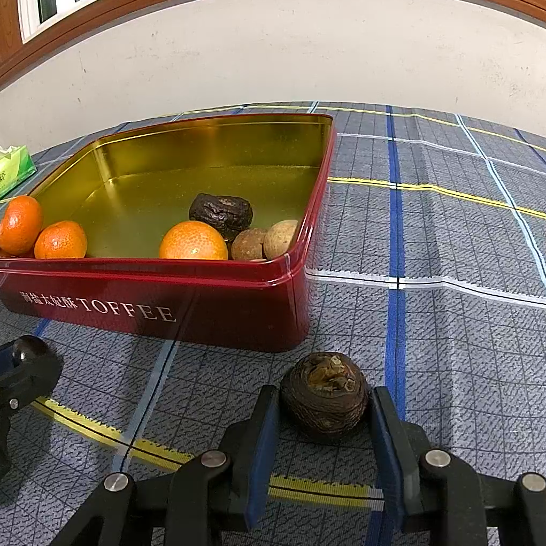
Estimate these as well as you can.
What's the actual width across the brown wrinkled fruit?

Somewhere near 3.0 centimeters.

Give me the depth of the brown wrinkled fruit.

Roughly 11.0 centimeters.

